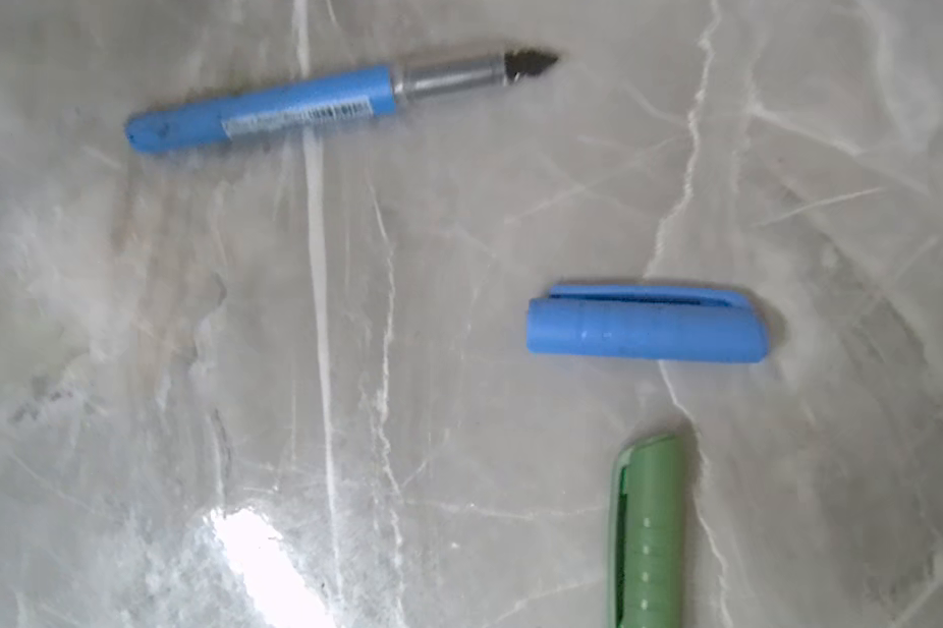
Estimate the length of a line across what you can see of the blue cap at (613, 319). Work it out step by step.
True size: about 5.7 cm
Edges: (526, 315), (764, 327)
Size in pixels = sqrt((764 - 526)^2 + (327 - 315)^2) = 238 px
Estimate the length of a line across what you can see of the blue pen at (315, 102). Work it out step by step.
True size: about 12.0 cm
Edges: (129, 138), (556, 57)
Size in pixels = sqrt((556 - 129)^2 + (138 - 57)^2) = 435 px
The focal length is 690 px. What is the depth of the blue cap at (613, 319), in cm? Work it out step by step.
Depth = focal length * true size / size in pixels = 690 * 5.7 / 238 = 16.5 cm
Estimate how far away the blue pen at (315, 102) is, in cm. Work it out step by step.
Depth = focal length * true size / size in pixels = 690 * 12.0 / 435 = 19.0 cm
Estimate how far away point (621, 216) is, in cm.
17.9
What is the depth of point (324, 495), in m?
0.190
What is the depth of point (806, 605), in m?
0.169
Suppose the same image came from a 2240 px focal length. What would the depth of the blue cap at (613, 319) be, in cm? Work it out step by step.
Depth = focal length * true size / size in pixels = 2240 * 5.7 / 238 = 53.6 cm
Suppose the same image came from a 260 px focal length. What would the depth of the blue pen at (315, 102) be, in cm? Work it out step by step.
Depth = focal length * true size / size in pixels = 260 * 12.0 / 435 = 7.2 cm
